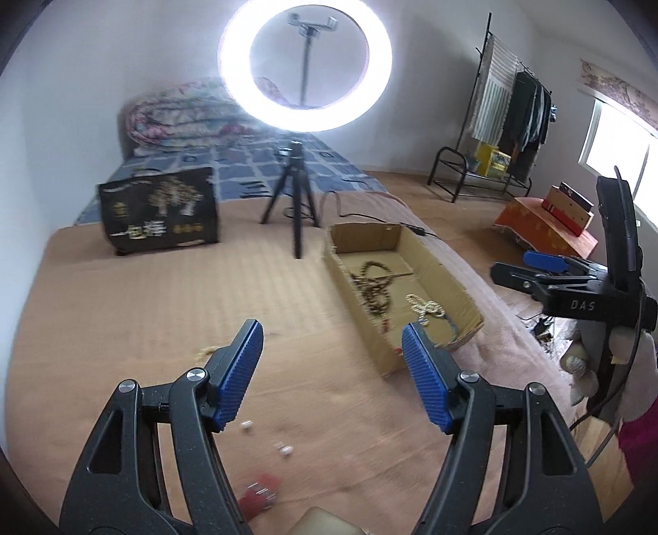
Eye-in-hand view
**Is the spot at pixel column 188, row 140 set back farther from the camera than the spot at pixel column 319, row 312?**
yes

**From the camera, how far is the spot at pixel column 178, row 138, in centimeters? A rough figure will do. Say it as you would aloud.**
eighty-six centimetres

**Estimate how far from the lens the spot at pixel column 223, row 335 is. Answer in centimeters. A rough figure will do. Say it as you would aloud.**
thirty centimetres

